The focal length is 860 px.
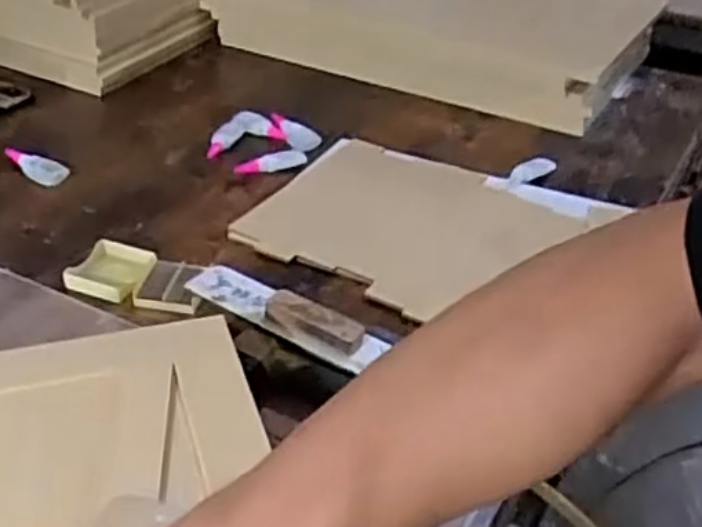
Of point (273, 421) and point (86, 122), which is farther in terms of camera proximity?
point (86, 122)

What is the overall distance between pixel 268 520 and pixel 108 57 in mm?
1145

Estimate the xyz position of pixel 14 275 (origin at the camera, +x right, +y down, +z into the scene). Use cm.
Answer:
(-37.5, 1.3, 94.7)

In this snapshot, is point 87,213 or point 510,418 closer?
point 510,418

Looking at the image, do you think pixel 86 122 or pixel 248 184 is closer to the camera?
pixel 248 184

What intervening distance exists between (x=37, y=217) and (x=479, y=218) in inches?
21.38

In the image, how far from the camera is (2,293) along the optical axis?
2.962ft

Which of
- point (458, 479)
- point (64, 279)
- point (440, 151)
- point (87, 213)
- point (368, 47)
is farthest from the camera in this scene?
point (368, 47)

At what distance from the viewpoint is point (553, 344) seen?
32.9 cm

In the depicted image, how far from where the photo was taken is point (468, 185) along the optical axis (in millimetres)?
1139

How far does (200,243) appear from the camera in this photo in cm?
99.7

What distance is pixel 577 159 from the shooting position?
117.4 cm

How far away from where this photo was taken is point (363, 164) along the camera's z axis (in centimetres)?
116.1

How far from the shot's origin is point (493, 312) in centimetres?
34.0

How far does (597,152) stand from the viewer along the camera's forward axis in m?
1.19

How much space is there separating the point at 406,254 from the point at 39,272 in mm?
434

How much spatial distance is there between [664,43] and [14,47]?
5.776 feet

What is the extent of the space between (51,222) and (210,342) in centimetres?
41.7

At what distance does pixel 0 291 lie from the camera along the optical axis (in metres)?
0.91

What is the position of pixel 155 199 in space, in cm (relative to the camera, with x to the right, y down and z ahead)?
(-26.0, -8.5, 113.4)

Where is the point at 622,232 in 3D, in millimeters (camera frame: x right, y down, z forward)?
(110, -13, 352)

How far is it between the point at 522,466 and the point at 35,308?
0.68 metres

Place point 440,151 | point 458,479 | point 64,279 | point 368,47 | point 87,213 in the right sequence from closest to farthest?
point 458,479 → point 64,279 → point 87,213 → point 440,151 → point 368,47
